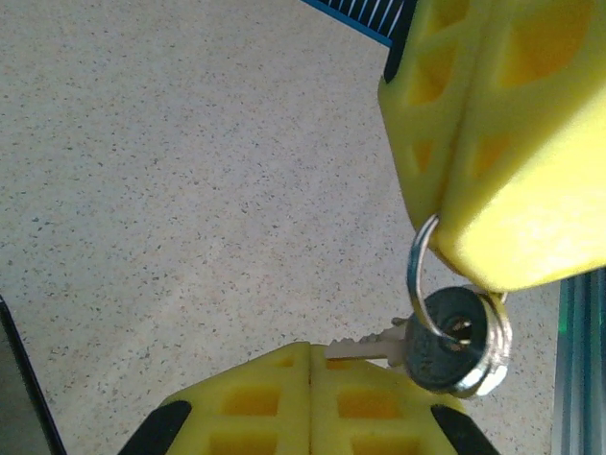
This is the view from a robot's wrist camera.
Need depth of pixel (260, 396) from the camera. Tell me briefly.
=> 7.0 cm from the camera.
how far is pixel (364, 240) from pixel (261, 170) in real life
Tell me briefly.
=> ~12.4 cm
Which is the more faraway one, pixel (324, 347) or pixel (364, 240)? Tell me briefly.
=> That would be pixel (364, 240).
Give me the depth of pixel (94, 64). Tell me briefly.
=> Its depth is about 39.8 cm.
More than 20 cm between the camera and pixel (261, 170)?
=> yes
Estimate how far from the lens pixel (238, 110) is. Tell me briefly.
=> Looks like 41.6 cm.
